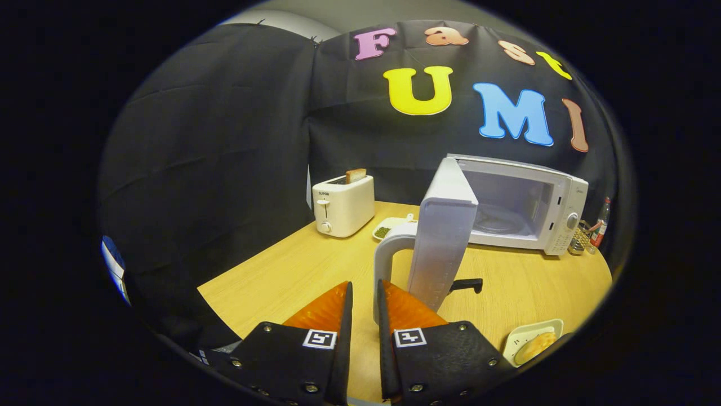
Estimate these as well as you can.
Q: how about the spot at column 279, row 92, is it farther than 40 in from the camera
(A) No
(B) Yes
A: (A) No
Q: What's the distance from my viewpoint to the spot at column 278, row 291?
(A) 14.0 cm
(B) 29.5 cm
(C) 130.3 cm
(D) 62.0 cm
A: (B) 29.5 cm
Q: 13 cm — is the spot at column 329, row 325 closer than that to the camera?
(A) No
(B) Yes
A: (B) Yes
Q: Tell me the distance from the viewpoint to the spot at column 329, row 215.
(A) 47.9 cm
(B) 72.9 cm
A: (A) 47.9 cm
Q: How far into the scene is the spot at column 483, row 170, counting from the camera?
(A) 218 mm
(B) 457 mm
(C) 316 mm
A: (C) 316 mm
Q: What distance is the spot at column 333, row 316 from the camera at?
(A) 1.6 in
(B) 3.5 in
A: (B) 3.5 in
